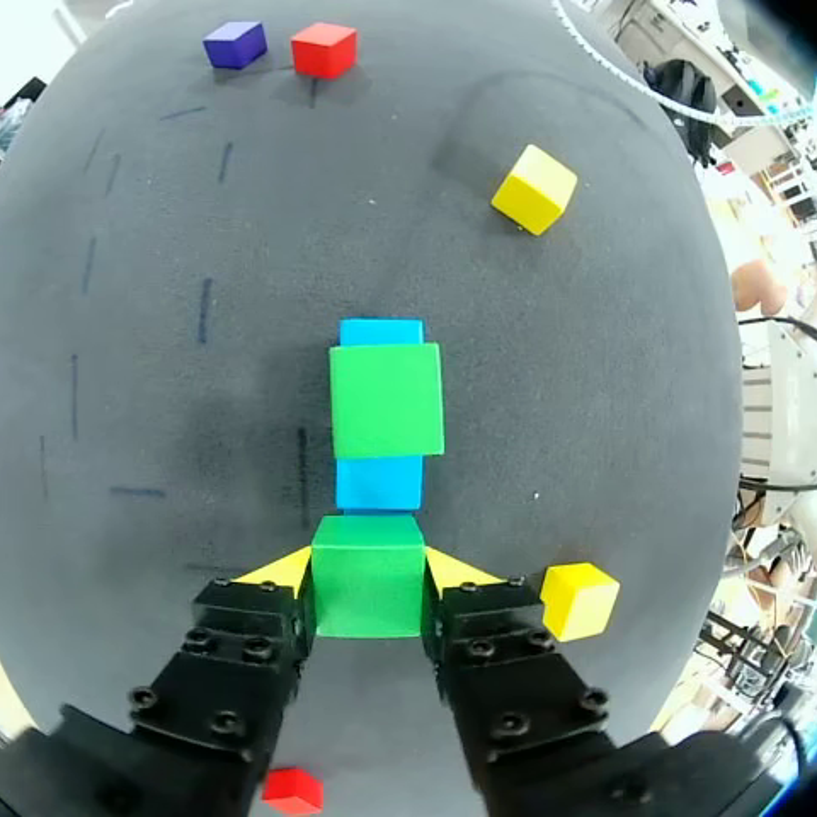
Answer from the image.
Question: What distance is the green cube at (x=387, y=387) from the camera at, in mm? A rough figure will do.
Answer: 94 millimetres

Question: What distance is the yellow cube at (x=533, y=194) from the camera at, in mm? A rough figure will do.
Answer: 130 millimetres

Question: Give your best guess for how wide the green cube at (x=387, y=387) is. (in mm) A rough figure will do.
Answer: 29 millimetres

